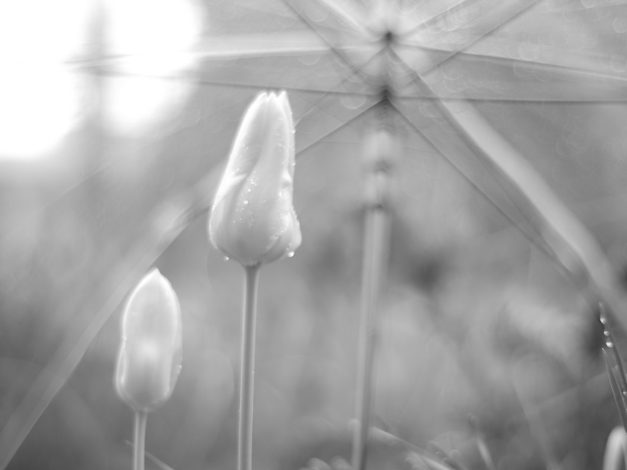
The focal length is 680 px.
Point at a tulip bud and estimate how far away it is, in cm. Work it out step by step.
Location: (258, 187)
Opposite edges: (249, 265), (270, 93)
Size in pixels = sqrt((270 - 249)**2 + (265 - 93)**2) = 173 px
Real size ~ 6.0 cm
Depth = focal length * real size / size in pixels = 680 * 6.0 / 173 = 23.6 cm
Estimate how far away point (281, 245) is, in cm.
24.2
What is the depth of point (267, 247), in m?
0.238
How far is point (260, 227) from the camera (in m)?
0.236
